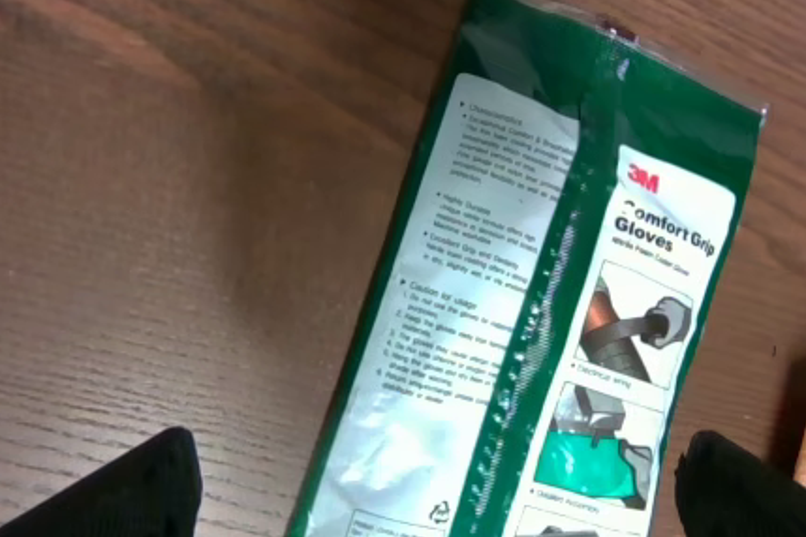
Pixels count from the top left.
- Estimate how much forward motion is left before the fingertips draw even with the package @ (481, 483). A rough figure will do.
- 9 cm.
- Would a move to the left bring the gripper in line with the package @ (481, 483)?
- No.
- If I want the jaws centered on the package @ (481, 483) vertically in the wrist view, how far up or down do I go? A rough figure will do.
- Down 10 cm.
